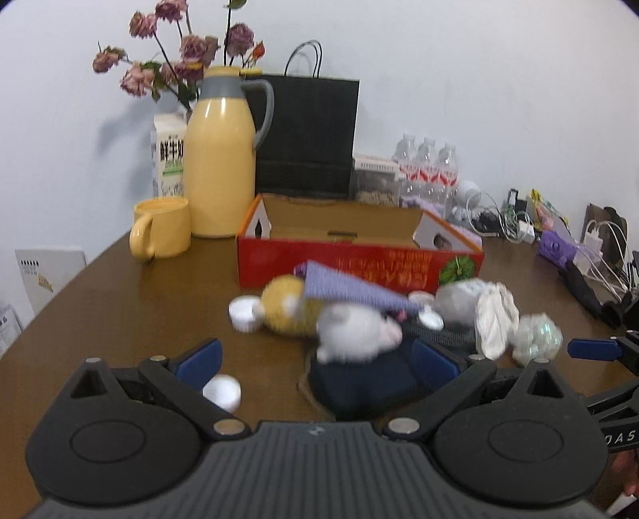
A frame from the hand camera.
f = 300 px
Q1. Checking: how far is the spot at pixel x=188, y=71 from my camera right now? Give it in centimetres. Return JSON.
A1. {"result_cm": 44.1}

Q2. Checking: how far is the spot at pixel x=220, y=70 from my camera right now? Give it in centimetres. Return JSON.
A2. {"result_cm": 41.7}

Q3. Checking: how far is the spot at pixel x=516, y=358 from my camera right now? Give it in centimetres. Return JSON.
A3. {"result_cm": 26.1}

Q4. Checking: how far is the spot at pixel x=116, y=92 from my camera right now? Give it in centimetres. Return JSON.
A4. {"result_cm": 58.4}

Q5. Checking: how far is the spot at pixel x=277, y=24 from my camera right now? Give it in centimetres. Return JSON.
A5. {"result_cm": 56.6}

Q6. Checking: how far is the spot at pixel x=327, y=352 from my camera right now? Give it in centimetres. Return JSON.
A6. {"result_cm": 21.7}

